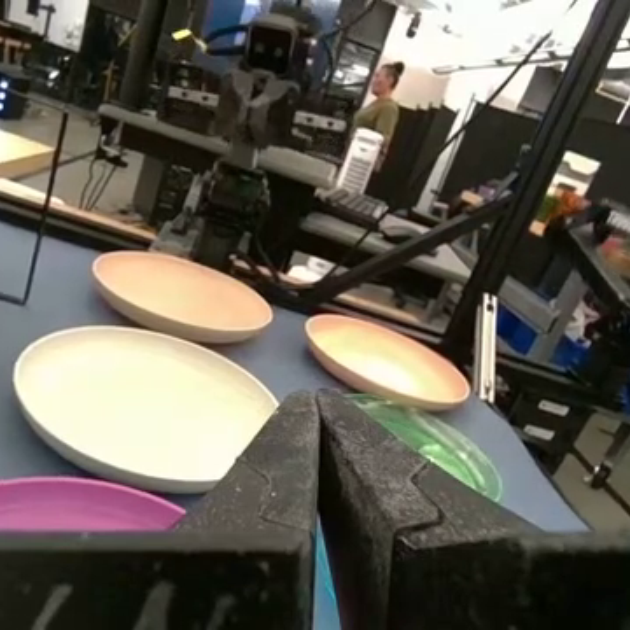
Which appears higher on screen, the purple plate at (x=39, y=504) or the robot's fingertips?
The robot's fingertips
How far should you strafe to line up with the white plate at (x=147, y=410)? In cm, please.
Left by 9.0cm
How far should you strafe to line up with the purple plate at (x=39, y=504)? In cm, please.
Left by 11.7cm
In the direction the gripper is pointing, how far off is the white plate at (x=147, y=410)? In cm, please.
About 25.9cm
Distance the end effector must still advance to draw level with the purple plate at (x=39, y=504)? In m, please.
About 0.129m
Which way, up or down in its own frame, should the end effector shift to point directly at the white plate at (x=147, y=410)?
Down
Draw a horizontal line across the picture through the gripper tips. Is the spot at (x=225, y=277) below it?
No
